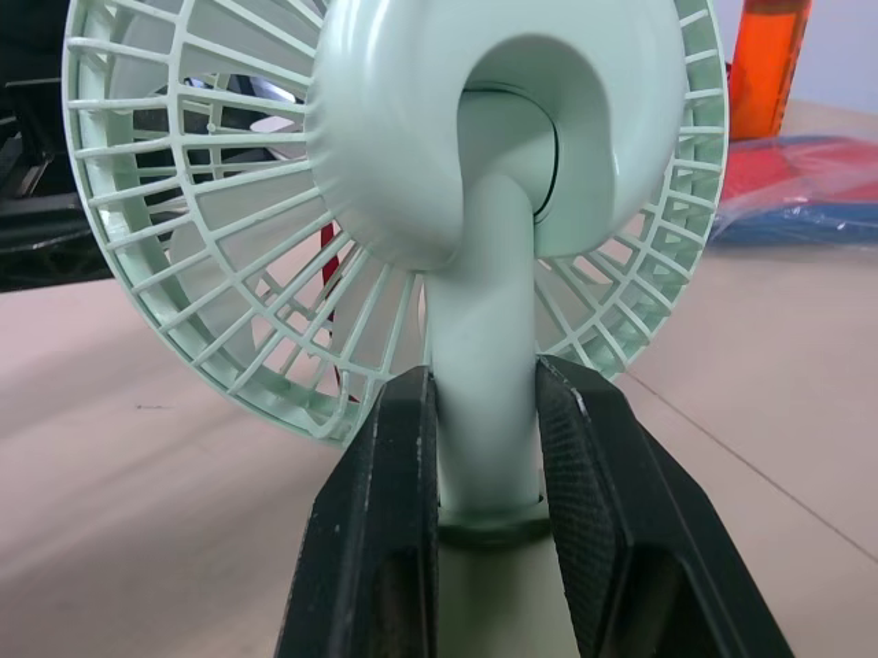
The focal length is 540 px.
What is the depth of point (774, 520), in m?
0.205
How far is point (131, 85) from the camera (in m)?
0.090
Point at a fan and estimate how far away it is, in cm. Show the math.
Position in the image: (309, 204)
Edges: (106, 254), (698, 254)
Size in pixels = 698 - 106 = 592 px
True size: about 11.5 cm
Depth = focal length * true size / size in pixels = 540 * 11.5 / 592 = 10.5 cm
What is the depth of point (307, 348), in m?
0.094
